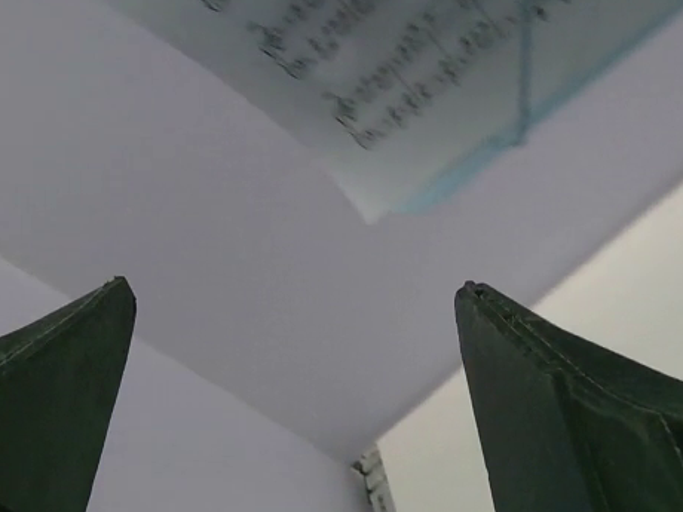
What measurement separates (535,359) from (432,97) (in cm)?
15.5

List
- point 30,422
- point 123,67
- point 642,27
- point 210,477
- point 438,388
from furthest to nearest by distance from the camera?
point 438,388 > point 210,477 > point 123,67 > point 642,27 > point 30,422

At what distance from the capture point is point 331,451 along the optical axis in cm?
86.0

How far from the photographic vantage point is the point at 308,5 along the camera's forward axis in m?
0.211

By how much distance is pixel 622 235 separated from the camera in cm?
75.1

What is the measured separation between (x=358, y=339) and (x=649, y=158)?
424 mm

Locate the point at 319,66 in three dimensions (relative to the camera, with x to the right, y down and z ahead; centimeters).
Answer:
(-0.9, -7.5, 22.4)

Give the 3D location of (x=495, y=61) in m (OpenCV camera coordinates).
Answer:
(0.059, -0.075, 0.222)

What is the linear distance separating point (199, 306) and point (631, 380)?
2.170 feet

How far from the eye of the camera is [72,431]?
0.113 metres

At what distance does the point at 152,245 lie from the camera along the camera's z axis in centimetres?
66.1

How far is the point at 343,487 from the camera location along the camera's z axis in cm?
81.8

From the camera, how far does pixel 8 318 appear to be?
58.0 centimetres

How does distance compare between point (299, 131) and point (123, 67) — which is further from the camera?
point (123, 67)

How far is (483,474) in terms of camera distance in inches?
27.24

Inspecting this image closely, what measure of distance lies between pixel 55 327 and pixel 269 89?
14.8 centimetres

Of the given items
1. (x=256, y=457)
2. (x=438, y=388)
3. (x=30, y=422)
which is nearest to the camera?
(x=30, y=422)

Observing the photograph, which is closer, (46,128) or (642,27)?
(642,27)

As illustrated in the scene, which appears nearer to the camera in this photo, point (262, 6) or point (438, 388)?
point (262, 6)

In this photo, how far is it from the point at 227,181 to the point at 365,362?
31.6 cm

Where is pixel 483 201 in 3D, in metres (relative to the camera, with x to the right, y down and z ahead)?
(0.171, -0.067, 0.705)

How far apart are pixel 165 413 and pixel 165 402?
1.6cm

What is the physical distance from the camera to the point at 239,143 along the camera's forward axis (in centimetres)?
62.3
